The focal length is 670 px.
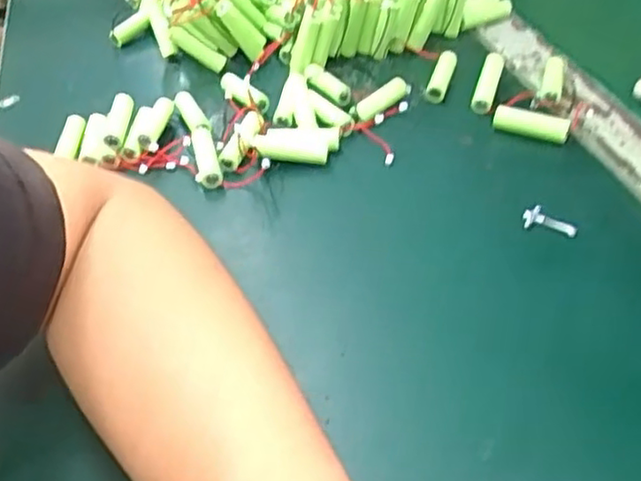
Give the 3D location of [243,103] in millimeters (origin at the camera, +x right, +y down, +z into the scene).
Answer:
(-57, -102, 495)

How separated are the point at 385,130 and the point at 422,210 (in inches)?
3.32

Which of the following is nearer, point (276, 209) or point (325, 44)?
point (276, 209)

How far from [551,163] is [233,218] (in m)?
0.213

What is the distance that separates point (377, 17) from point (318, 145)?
0.143m

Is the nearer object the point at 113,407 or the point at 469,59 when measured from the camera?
the point at 113,407

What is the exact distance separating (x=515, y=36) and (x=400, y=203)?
24.5 centimetres

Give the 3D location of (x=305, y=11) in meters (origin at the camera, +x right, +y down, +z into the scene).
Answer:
(-0.012, -0.181, 0.526)

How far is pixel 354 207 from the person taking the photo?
16.53 inches

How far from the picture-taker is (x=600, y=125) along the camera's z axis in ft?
1.533

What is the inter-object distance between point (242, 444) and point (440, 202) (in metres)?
0.221

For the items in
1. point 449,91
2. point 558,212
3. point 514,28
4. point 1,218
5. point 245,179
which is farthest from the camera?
point 514,28

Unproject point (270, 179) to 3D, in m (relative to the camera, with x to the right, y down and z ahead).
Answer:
(-0.033, -0.040, 0.441)

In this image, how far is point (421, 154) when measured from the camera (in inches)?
17.82

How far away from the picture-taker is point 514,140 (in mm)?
461

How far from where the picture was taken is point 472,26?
1.906 feet

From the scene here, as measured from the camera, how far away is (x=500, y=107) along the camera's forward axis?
1.540 ft

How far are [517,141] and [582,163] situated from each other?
4.5 centimetres

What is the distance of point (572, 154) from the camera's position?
0.448 m

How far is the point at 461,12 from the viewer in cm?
56.1

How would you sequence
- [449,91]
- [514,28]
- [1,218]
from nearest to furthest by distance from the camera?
[1,218], [449,91], [514,28]

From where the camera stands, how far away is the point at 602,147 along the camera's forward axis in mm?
450

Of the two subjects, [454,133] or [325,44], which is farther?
[325,44]
